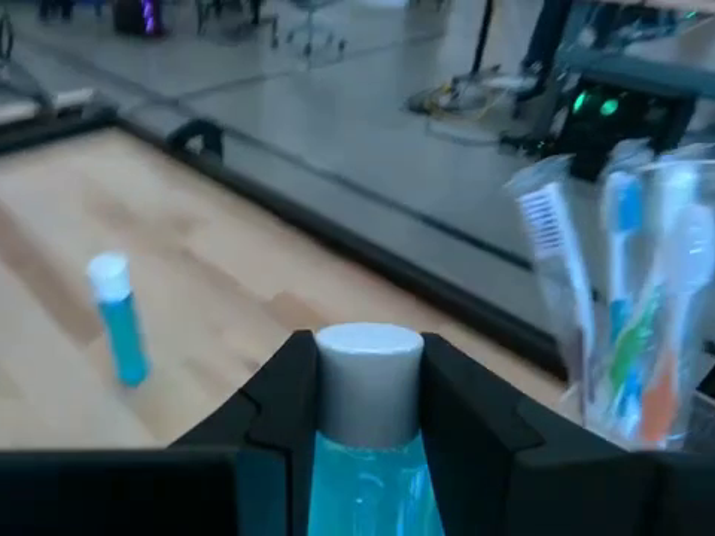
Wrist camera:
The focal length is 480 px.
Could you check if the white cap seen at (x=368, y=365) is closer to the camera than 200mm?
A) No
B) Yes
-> B)
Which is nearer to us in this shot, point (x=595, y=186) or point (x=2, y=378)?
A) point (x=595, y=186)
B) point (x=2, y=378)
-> B)
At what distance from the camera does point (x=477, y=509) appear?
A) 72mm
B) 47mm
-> A)
